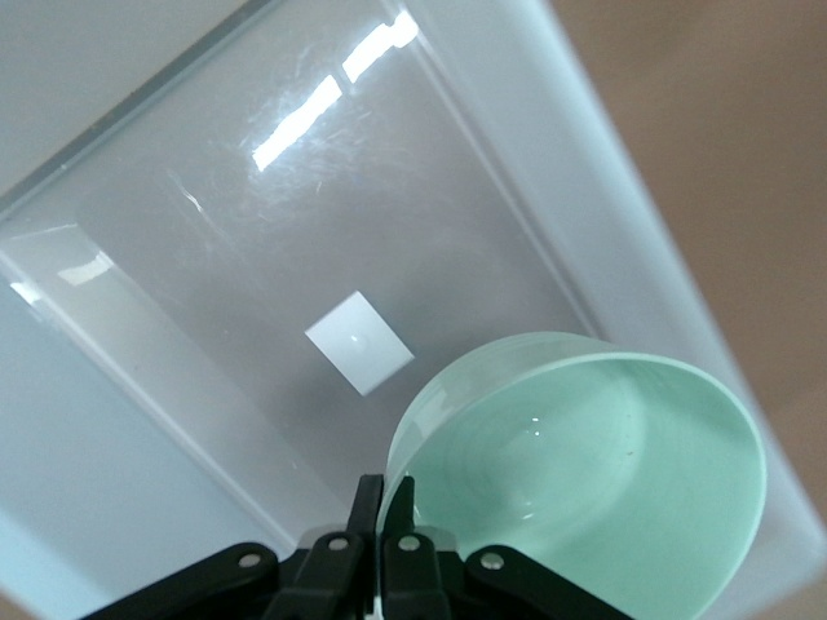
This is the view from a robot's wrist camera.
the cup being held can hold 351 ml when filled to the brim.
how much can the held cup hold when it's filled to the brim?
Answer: 351 ml
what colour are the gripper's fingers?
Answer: black
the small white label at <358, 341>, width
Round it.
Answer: Roughly 0.05 m.
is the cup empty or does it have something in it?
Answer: it's empty
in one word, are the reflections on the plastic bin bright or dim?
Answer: bright
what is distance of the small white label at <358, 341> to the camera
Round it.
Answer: Roughly 0.26 m.
